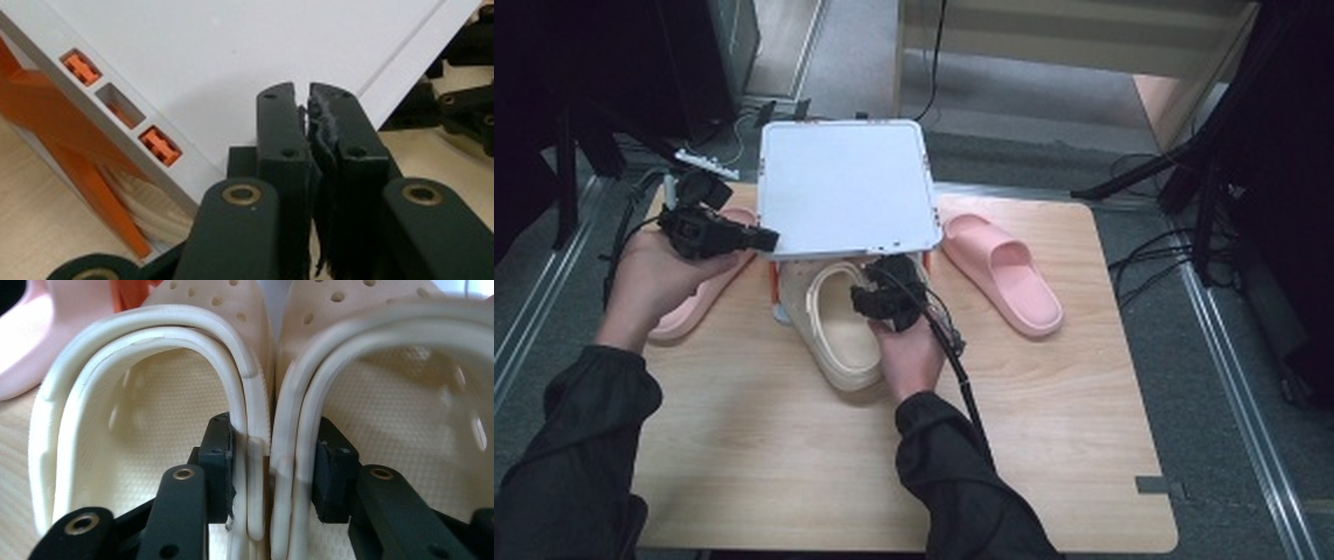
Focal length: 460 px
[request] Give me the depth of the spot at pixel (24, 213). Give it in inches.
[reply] 10.0
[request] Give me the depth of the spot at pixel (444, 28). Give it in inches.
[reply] 5.5
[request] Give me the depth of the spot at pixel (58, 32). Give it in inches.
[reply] 4.0
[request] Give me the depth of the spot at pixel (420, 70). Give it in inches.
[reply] 5.2
